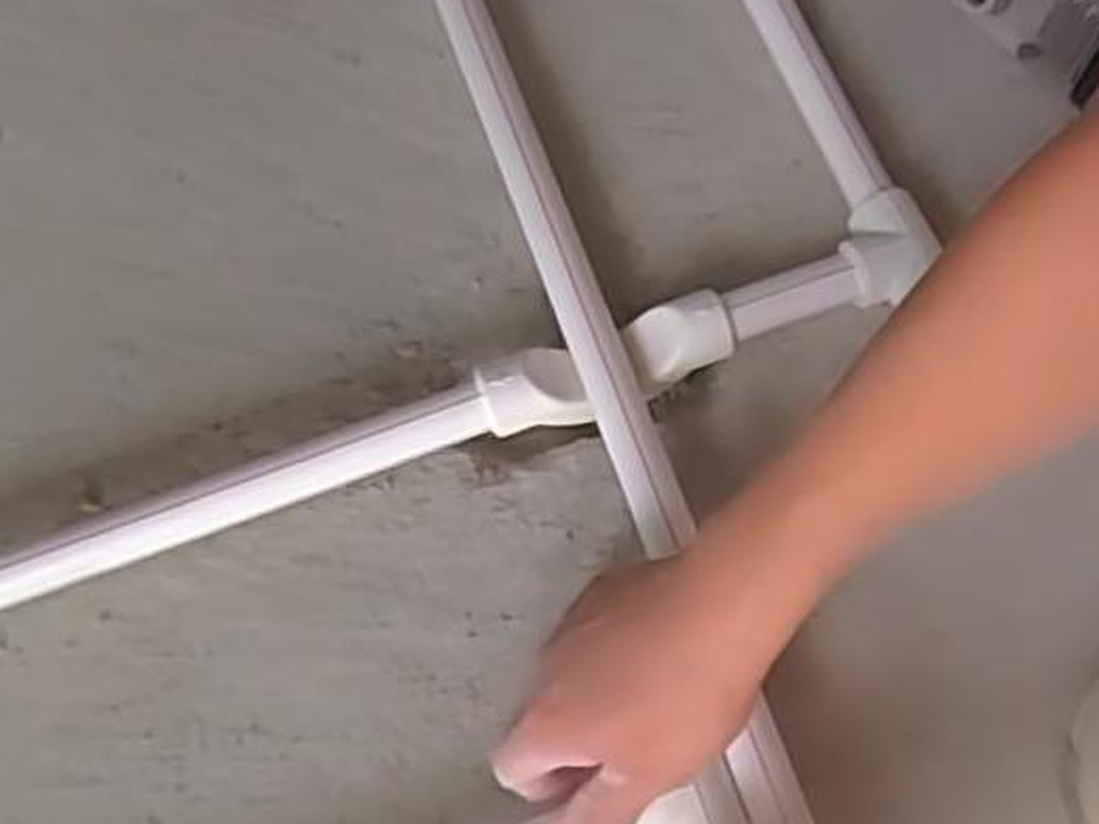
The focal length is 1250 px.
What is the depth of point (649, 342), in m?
0.596
